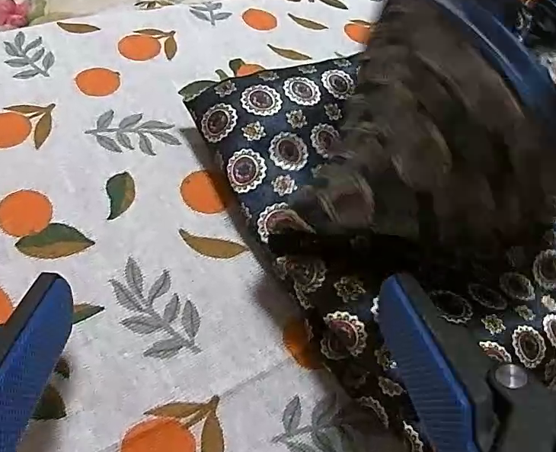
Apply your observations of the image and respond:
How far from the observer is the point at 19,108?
0.580 feet

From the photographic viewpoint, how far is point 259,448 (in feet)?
0.452

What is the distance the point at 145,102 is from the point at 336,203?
4.22 inches

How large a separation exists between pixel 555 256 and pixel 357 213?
0.292 ft

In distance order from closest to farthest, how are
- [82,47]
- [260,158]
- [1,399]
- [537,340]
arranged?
[1,399] < [537,340] < [260,158] < [82,47]

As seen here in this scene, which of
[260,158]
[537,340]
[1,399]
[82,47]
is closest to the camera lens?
[1,399]

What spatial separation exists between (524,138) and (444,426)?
3.33 inches

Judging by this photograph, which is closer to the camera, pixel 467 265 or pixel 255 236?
pixel 467 265

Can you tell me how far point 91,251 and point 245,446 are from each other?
84mm

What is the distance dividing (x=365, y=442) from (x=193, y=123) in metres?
0.148

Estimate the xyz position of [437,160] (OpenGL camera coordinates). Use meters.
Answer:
(0.048, 0.018, -0.134)

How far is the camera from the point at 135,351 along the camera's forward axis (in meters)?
0.142

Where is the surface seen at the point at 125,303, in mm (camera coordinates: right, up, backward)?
(-50, -27, -150)

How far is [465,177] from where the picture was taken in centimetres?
13.5

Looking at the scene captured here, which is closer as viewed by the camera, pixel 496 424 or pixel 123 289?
pixel 496 424

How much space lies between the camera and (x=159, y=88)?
20.7 centimetres

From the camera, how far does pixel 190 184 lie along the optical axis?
18.4 centimetres

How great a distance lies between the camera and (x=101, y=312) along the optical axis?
14.5cm

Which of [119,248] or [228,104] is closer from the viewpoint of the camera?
[119,248]

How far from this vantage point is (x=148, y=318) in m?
0.150

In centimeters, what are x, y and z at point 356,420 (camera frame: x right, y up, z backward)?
(2.8, -6.7, -15.1)

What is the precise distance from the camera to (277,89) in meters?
0.190

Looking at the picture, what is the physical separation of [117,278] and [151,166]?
0.168ft
